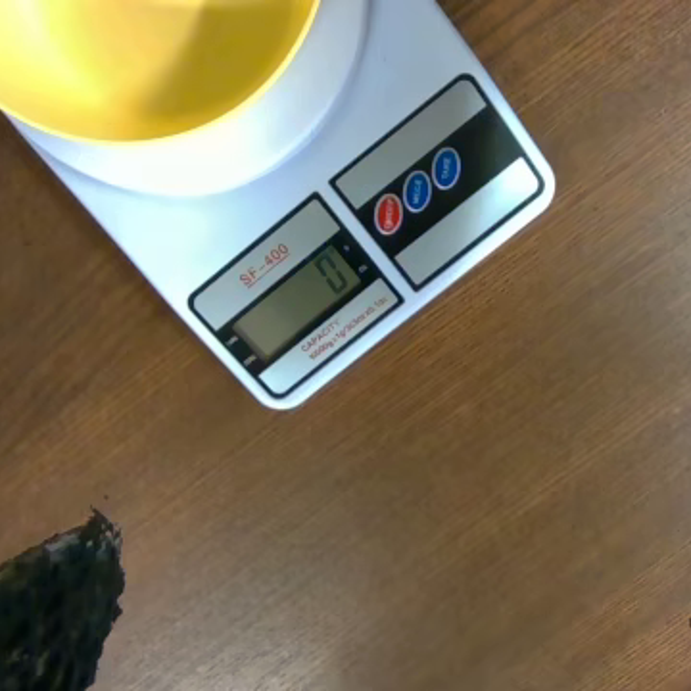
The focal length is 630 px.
In the end effector frame, the vertical misalignment between the approach axis and the white scale at (306, 219) is 1.0 cm up.
To reach the display at (323, 281), the hand has to go left.
The lateral shift required before the jaws line up with the white scale at (306, 219) is 4.4 cm left.
Looking down the gripper's axis, the fingertips are behind the display at (323, 281) by 16.5 cm.
